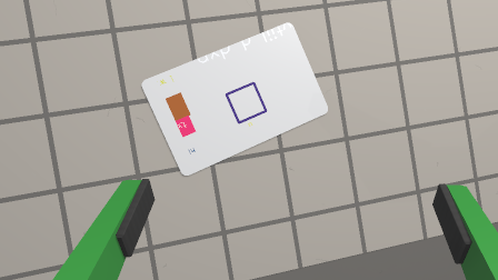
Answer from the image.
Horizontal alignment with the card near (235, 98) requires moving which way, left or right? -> left
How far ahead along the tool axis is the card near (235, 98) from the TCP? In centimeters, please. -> ~9.9 centimeters
